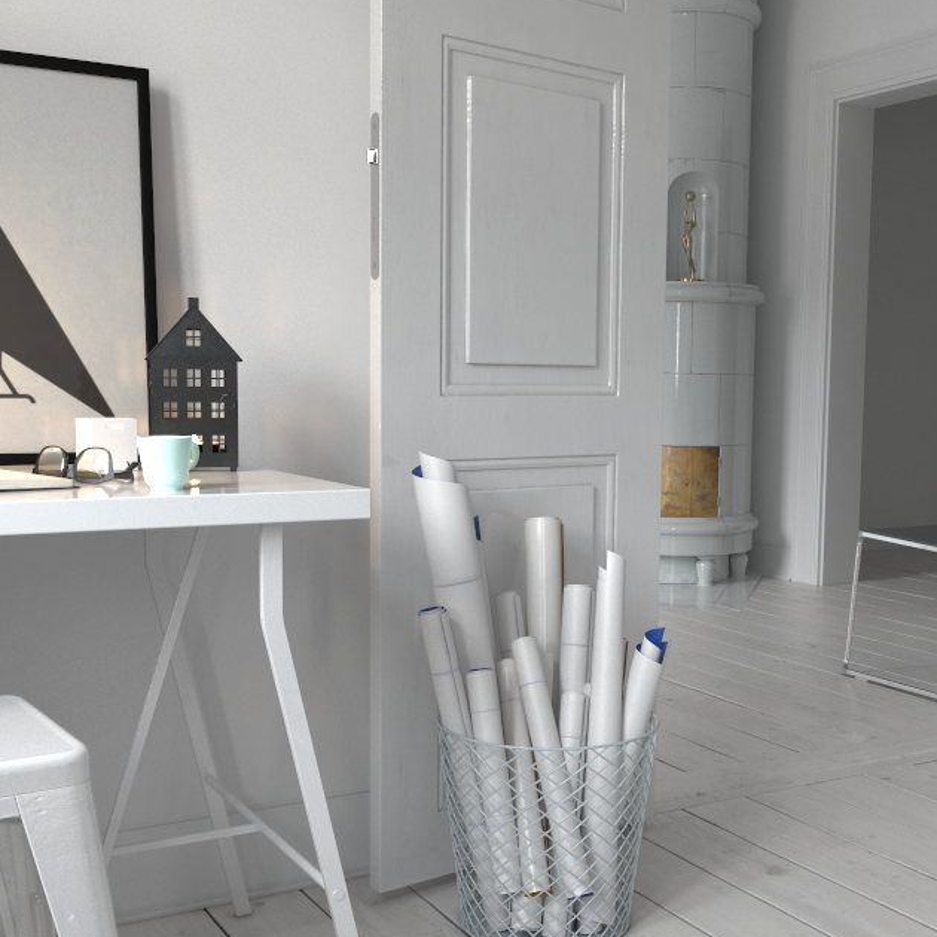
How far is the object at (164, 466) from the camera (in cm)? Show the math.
Edge pixels: (138, 453), (199, 454)
Actual size ≈ 7.4 cm
Size in pixels = √((199 − 138)² + (454 − 453)²) = 61 px
Focal length ≈ 1320 px
Distance from the camera = focal length × actual size / size in pixels = 1320 × 7.4 / 61 = 160.1 cm
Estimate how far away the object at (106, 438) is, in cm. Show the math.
Edge pixels: (75, 445), (137, 445)
Actual size ≈ 9.0 cm
Size in pixels = 137 − 75 = 62 px
Distance from the camera = focal length × actual size / size in pixels = 1320 × 9.0 / 62 = 191.6 cm
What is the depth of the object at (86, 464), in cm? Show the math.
Edge pixels: (35, 464), (139, 464)
Actual size ≈ 13.4 cm
Size in pixels = 139 − 35 = 104 px
Distance from the camera = focal length × actual size / size in pixels = 1320 × 13.4 / 104 = 170.1 cm
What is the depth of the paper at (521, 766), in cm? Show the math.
Edge pixels: (511, 658), (537, 899)
Actual size ≈ 40.3 cm
Size in pixels = √((537 − 511)² + (899 − 658)²) = 242 px
Distance from the camera = focal length × actual size / size in pixels = 1320 × 40.3 / 242 = 219.8 cm
